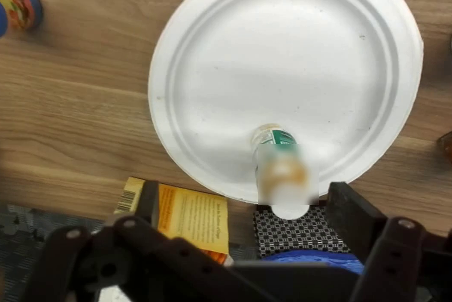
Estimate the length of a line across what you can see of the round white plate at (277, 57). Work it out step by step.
Real size ≈ 21.7 cm
Opposite edges: (149, 105), (412, 105)
Size in the image = 412 - 149 = 263 px
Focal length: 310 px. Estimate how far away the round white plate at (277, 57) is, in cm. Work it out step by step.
Depth = focal length * real size / size in the image = 310 * 21.7 / 263 = 25.6 cm
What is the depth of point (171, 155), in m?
0.31
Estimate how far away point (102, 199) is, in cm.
36.8
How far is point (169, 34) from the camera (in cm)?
24.6
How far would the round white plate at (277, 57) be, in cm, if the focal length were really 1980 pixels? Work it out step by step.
Depth = focal length * real size / size in the image = 1980 * 21.7 / 263 = 163.4 cm
